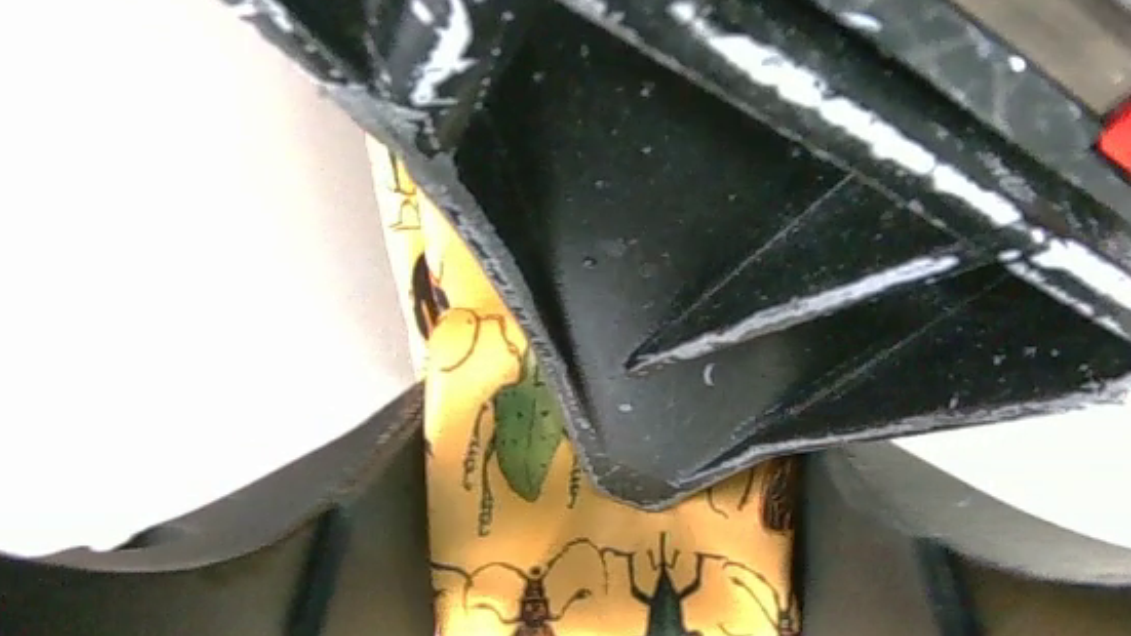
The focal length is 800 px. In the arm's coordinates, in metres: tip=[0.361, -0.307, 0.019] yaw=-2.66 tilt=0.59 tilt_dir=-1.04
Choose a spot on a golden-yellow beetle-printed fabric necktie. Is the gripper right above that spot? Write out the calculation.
Golden-yellow beetle-printed fabric necktie: pixel (586, 595)
Spot straight below the gripper: (613, 387)
Error right in the image ≈ -0.002 m
Error up in the image ≈ -0.019 m
Image right, in the arm's axes = (cos(yaw), sin(yaw)) = (cos(-2.66), sin(-2.66)) = (-0.886, -0.463)
Image up, in the arm's axes = (-sin(yaw), cos(yaw)) = (0.463, -0.886)
Move = error right · image right + error up · image up = -0.002 · (-0.886, -0.463) + (-0.019) · (0.463, -0.886) = (-0.007, 0.018) m
Goal = tip + move = (0.361, -0.307) + (-0.007, 0.018) = (0.354, -0.289) m
Distance to move = √((-0.007)² + 0.018²) = 0.019 m
Lined up (within 0.02 m)? 0.019 < 0.02, so yes
